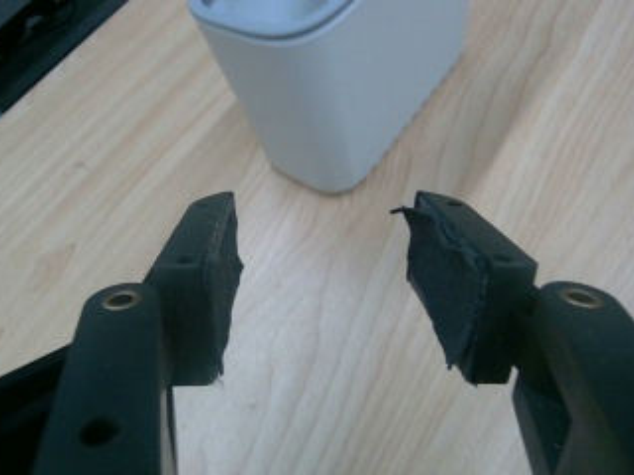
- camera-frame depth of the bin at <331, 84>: 181 millimetres
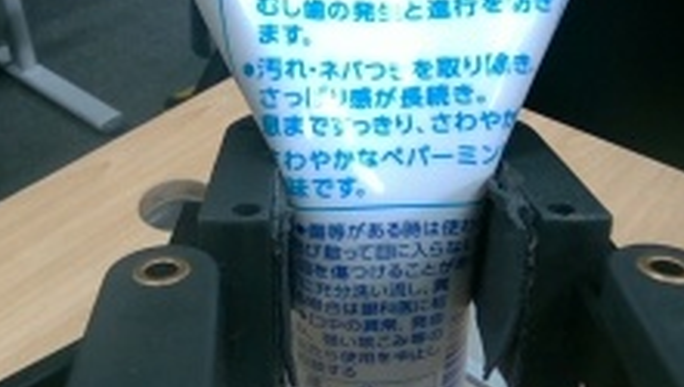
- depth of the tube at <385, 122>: 89 millimetres
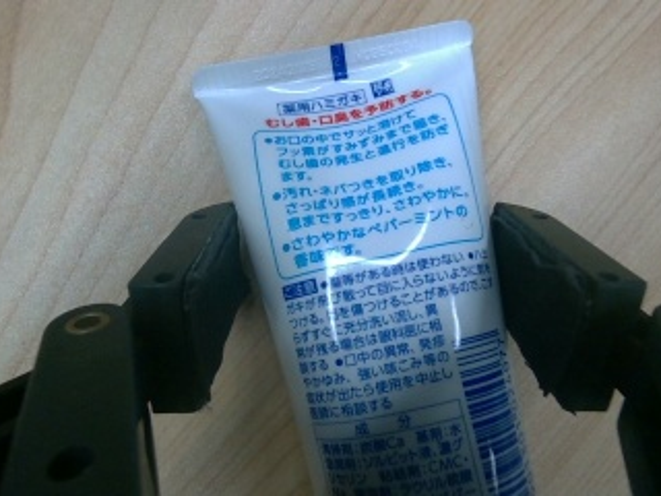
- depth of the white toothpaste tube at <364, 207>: 81 millimetres
